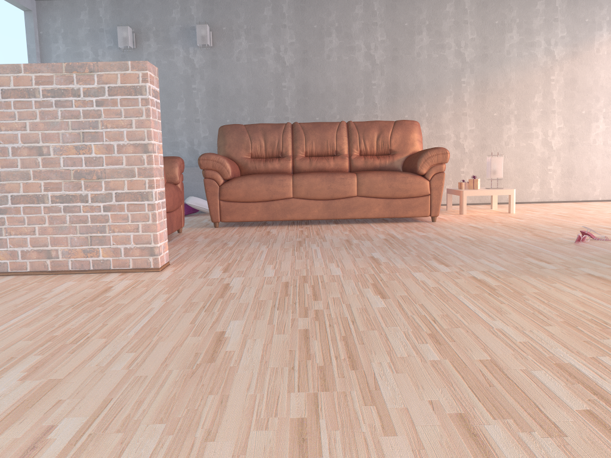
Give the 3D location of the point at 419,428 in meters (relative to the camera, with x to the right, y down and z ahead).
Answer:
(0.23, 0.40, 1.05)

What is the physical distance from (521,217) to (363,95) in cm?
240

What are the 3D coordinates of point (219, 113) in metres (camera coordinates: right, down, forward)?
(-1.01, -1.36, 6.22)

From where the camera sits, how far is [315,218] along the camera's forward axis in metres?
4.63

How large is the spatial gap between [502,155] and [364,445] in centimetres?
592

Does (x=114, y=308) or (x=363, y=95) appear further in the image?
(x=363, y=95)

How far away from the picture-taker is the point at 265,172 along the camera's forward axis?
5159 millimetres

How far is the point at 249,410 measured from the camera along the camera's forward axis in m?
1.15

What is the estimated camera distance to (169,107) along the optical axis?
6202 millimetres

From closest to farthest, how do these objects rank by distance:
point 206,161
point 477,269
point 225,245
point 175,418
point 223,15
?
point 175,418 → point 477,269 → point 225,245 → point 206,161 → point 223,15

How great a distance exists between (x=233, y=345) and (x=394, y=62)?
5.29 m

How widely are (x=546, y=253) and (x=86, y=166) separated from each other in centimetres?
251

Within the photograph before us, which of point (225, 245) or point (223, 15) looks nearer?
point (225, 245)

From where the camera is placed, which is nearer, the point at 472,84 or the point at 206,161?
the point at 206,161

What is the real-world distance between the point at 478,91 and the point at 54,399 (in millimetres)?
5990

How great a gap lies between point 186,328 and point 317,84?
193 inches

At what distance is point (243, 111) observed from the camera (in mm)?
6220

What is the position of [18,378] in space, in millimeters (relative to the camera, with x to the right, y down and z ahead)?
(-735, 385, 1357)

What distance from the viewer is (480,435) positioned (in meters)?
1.02

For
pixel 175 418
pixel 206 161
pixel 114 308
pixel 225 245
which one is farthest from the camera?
pixel 206 161

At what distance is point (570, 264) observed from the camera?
2.65m

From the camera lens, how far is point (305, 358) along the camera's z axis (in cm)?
145

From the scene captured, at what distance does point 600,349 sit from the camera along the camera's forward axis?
4.79ft
